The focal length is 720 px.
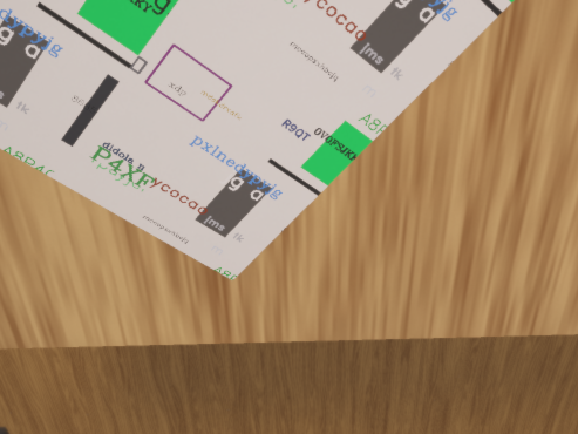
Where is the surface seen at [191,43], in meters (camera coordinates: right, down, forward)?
(-0.038, -0.068, 0.286)

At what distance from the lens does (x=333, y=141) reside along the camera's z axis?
312 millimetres

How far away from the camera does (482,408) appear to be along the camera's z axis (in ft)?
5.682

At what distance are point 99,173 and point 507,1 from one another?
0.185 m

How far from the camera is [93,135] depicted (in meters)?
0.311

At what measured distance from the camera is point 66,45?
0.287m

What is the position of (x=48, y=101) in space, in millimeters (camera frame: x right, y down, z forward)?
(-98, -47, 301)

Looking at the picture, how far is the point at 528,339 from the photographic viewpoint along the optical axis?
1.586 meters

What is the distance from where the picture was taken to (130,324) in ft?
1.241

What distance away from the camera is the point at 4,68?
293 mm

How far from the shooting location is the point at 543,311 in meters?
0.374

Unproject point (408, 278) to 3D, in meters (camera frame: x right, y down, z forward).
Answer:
(0.061, 0.031, 0.360)

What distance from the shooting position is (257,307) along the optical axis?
1.219 feet
